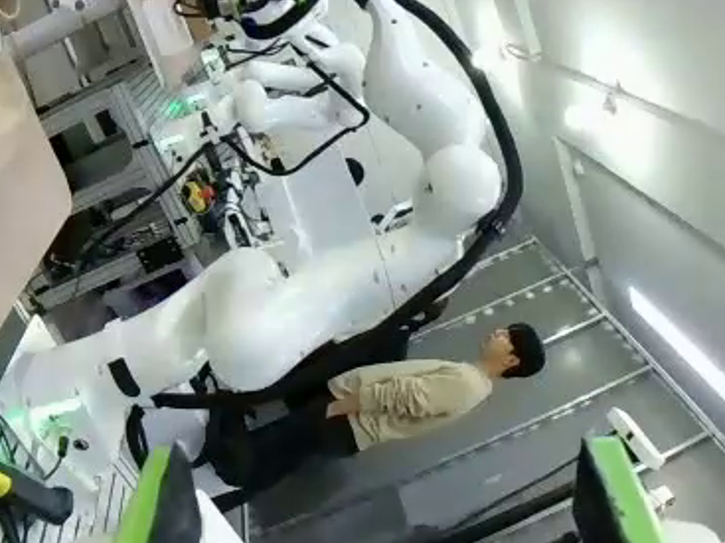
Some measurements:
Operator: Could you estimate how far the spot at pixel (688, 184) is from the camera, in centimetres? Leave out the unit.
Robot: 307.4
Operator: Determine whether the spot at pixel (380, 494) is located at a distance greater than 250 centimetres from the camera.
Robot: Yes.
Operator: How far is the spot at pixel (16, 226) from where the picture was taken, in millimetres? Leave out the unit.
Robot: 795
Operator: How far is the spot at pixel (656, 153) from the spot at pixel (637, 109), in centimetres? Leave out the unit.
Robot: 23.8
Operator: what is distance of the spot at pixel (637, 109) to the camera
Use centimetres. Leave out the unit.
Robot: 328.2
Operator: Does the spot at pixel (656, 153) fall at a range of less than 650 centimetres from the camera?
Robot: Yes.
